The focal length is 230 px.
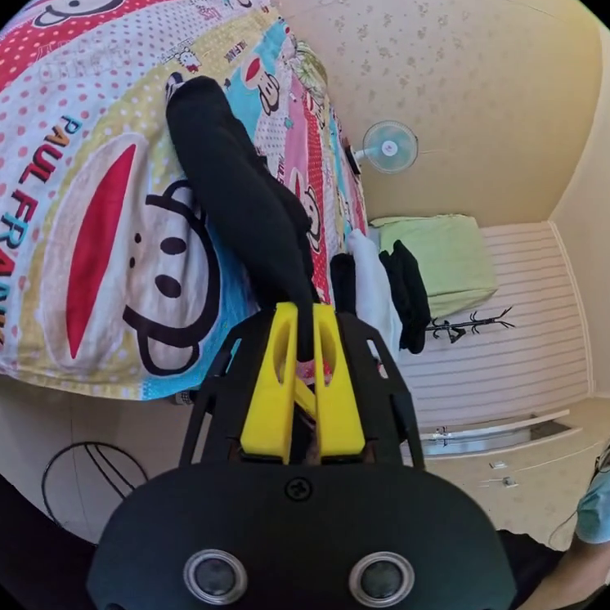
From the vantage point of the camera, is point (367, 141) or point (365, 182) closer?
point (367, 141)

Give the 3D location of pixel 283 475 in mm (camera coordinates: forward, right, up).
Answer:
(48, -6, -42)

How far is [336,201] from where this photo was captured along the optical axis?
0.812m

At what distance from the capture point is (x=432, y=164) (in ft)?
5.141

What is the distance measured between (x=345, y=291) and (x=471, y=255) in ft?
6.913

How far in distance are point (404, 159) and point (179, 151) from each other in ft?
4.992

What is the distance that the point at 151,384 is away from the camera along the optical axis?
6.84 inches

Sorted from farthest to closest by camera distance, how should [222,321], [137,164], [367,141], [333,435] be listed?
[367,141] > [222,321] > [137,164] > [333,435]

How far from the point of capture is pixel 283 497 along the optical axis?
0.142 feet

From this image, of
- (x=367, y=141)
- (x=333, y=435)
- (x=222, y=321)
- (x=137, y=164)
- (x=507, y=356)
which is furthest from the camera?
(x=507, y=356)

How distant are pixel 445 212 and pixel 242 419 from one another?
2735 millimetres

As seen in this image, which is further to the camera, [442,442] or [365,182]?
[365,182]

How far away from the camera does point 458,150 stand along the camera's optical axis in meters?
1.366

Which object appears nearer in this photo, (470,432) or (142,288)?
(142,288)

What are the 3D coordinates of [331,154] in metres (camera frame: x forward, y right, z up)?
(0.915, 0.118, 0.679)

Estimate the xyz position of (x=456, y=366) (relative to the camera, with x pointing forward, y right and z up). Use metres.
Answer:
(2.010, 1.552, -0.627)

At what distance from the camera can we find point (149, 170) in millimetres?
157

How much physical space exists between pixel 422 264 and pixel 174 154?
224.7cm

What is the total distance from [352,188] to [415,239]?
4.108 ft

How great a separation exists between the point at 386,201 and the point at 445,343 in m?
1.555

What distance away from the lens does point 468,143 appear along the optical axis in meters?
1.280

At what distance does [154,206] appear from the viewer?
0.537 feet

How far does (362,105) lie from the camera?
1.168 meters
